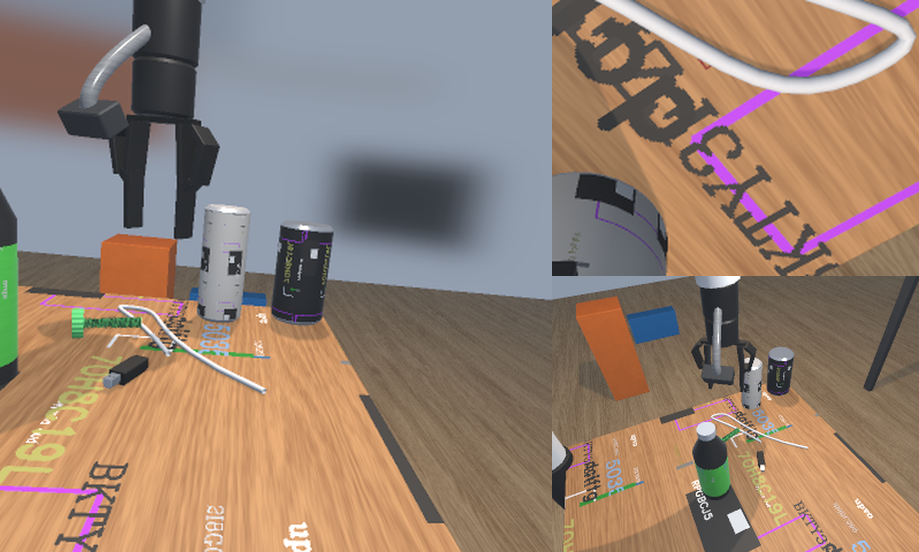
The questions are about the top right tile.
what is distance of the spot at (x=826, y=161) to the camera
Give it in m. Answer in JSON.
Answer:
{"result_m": 0.233}
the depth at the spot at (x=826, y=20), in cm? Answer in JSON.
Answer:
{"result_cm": 20.9}
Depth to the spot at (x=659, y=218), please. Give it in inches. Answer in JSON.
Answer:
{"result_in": 9.1}
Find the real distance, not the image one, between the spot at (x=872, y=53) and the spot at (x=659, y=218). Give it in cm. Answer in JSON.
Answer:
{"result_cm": 8.1}
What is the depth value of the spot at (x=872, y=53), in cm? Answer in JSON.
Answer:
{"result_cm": 21.5}
